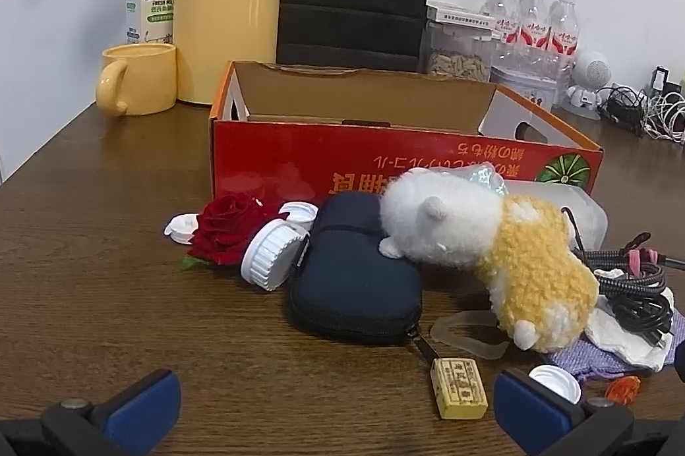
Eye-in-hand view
Reading the photo left to right like a line of English text, do you come to the yellow block at (x=456, y=378) before or after the photo's centre? Return JSON.
=> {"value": "after"}
To slide the yellow mug away from the centre of the photo, which side of it should I push, right or left? Return JSON.
=> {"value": "right"}
To centre the yellow mug in the photo, should the camera be panned right or left? Return JSON.
=> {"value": "left"}
Left or right: which direction should I push the yellow block at (x=456, y=378) to close its gap with the photo's centre line? Return JSON.
=> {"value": "left"}
Switching this landscape shot to portrait by rotating it 90 degrees to the right, is the white cap at (x=273, y=250) below or above the plush toy? Return JSON.
=> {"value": "above"}
A shout from the camera bounces off each object. Which of the yellow mug or the white cap at (x=273, y=250) sends its echo back slower? Return JSON.
=> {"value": "the yellow mug"}
